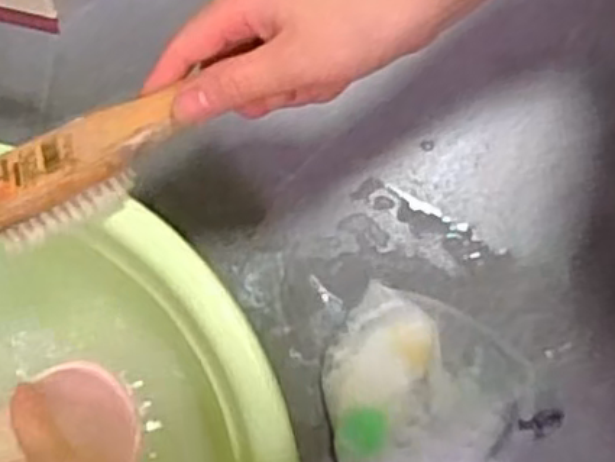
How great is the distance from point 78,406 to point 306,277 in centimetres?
15.4

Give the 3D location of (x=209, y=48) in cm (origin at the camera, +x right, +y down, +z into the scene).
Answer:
(-4.5, -8.3, 42.1)

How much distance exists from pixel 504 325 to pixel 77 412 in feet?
0.853

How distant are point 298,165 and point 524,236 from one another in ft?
0.492

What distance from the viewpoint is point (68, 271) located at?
57.4cm

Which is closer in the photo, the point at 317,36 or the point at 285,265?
the point at 317,36

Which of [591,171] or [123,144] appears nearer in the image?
[123,144]

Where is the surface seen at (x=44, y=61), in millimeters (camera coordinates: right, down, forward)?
(-171, -110, 606)

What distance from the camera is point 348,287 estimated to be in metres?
0.592

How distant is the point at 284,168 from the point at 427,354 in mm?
145

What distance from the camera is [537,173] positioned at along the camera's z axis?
606 mm

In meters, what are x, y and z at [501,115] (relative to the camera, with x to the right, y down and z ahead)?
(0.127, -0.076, 0.610)

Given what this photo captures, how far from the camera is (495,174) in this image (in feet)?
1.983

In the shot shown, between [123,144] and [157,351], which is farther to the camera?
[157,351]

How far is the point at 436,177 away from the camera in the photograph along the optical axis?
603 mm

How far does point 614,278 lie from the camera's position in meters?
0.598

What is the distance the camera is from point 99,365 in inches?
22.29

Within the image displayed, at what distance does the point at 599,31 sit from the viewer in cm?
61.8

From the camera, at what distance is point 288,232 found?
599 mm

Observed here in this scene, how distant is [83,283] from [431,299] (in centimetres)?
21.3

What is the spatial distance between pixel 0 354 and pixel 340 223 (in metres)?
0.217
